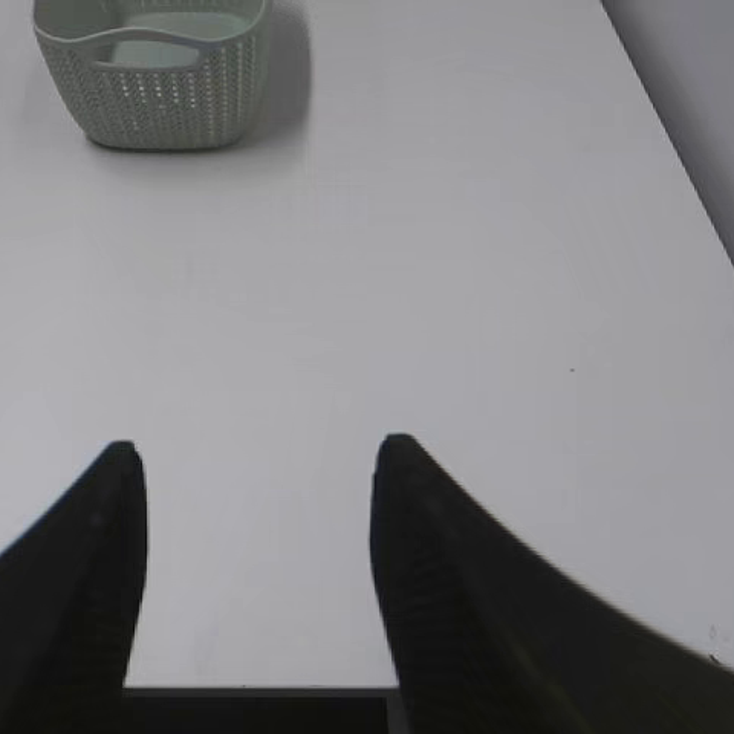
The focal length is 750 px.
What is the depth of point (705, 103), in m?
0.496
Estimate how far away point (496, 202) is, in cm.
46.8
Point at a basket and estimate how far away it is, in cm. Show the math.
Location: (153, 75)
Edges: (51, 74), (265, 74)
Apparent size = 265 - 51 = 214 px
Actual size: about 13.5 cm
Distance from the camera = focal length * actual size / apparent size = 750 * 13.5 / 214 = 47.3 cm
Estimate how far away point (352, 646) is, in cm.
30.6
